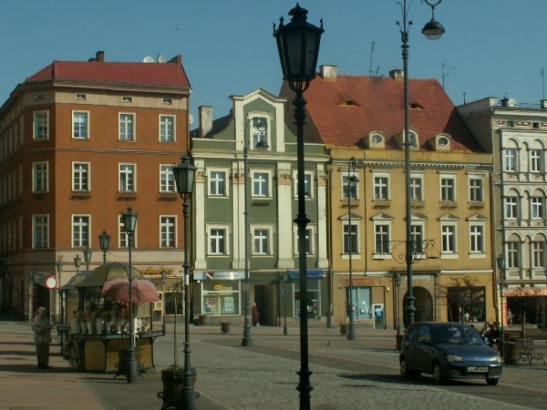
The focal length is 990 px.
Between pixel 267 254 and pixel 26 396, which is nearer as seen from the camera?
pixel 26 396

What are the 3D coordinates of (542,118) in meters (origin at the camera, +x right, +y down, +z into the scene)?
(18.26, -5.84, 67.01)

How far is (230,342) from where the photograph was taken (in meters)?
44.1

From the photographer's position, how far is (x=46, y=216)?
58.3m

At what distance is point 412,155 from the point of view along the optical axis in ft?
211

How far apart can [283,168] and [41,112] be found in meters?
15.0

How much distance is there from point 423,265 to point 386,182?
232 inches

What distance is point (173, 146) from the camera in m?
60.2

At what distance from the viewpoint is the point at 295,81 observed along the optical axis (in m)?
10.6

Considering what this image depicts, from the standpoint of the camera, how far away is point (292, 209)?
6188 cm

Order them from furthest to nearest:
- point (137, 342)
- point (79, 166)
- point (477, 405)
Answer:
point (79, 166) → point (137, 342) → point (477, 405)

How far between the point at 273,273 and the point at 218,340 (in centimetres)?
1602

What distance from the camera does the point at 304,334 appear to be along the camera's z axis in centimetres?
1063

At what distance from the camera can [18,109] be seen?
61.7m

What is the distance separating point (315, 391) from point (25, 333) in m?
30.5

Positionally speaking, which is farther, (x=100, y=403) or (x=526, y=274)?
(x=526, y=274)

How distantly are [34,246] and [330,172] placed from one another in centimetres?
1873

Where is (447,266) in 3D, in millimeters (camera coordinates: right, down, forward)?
(11357, 4024, 64599)

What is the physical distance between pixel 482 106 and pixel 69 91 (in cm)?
2749

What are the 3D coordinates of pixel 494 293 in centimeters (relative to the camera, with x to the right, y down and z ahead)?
(1462, 588, 6536)

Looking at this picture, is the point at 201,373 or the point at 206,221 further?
the point at 206,221

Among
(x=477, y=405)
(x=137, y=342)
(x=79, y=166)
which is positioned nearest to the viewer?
(x=477, y=405)

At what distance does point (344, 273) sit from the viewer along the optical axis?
62386 millimetres
